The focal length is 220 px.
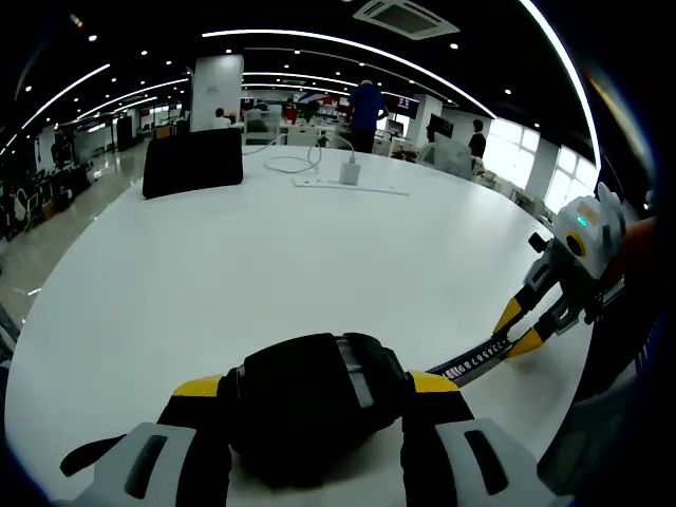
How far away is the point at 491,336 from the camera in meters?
0.192

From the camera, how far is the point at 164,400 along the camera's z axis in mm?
107

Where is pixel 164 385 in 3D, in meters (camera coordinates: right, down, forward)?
(-0.119, 0.087, 0.116)

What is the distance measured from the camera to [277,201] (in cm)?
38.0

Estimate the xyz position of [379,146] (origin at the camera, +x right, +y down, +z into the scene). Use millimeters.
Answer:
(901, -2027, 3324)

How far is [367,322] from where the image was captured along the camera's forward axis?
197 millimetres

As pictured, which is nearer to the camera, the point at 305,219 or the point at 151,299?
the point at 151,299

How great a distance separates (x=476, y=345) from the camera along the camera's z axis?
18.4 centimetres

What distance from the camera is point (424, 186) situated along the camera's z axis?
674mm

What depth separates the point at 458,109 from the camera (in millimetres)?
4673

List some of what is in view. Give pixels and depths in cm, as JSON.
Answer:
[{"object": "tape measure", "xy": [313, 407], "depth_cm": 6.1}]

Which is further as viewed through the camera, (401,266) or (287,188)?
(287,188)

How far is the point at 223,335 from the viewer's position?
0.164 m

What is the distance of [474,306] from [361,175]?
1.641 ft

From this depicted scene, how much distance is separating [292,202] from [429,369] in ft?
1.091

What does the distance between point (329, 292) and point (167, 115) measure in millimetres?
6644

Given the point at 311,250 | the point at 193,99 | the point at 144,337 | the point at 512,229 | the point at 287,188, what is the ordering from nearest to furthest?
the point at 144,337, the point at 311,250, the point at 287,188, the point at 512,229, the point at 193,99

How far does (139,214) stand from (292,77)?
7.102 meters
